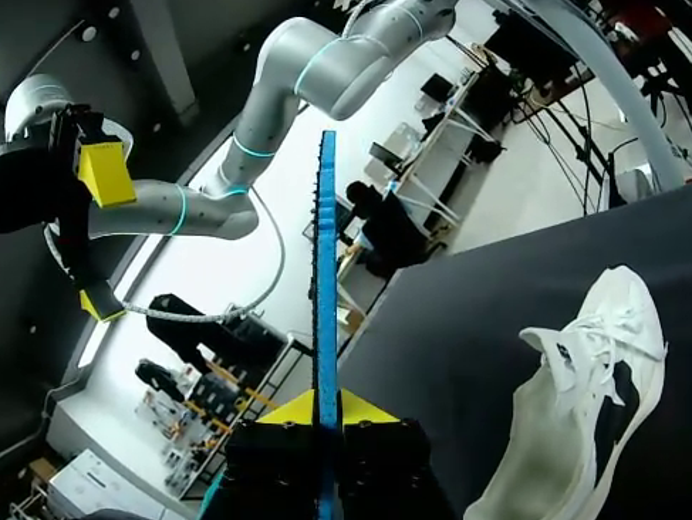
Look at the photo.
In the real scene, the surface at [218, 103] and the surface at [395, 110] are separated by two hundred thirty-six centimetres, point to point.
The surface at [382, 347] is at a depth of seventy-seven centimetres.
Looking through the camera, the surface at [260, 235] is about three hundred twenty-three centimetres away.
